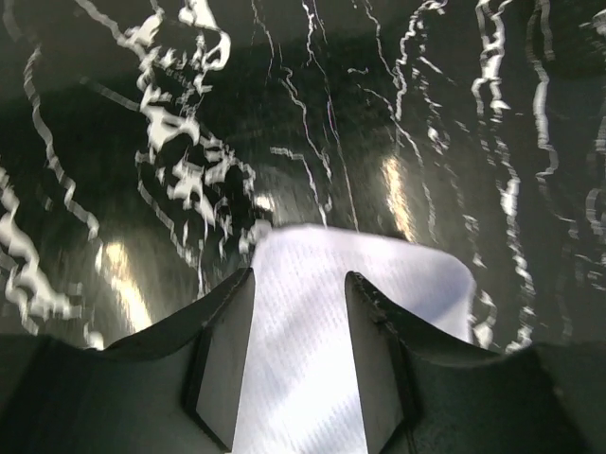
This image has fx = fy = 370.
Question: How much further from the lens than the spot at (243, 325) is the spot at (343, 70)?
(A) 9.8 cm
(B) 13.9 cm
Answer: (A) 9.8 cm

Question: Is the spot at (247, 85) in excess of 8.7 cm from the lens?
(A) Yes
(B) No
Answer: (A) Yes

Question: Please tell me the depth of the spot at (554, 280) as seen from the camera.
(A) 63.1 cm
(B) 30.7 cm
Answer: (B) 30.7 cm

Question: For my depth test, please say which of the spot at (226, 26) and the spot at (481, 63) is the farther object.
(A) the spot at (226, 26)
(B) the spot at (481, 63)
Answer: (B) the spot at (481, 63)

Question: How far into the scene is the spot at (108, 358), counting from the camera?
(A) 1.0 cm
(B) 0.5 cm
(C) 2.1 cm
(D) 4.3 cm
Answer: (D) 4.3 cm

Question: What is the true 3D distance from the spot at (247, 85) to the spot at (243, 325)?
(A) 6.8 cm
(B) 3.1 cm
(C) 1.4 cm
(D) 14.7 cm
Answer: (D) 14.7 cm

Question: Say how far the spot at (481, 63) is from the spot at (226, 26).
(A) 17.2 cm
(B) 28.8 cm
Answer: (A) 17.2 cm

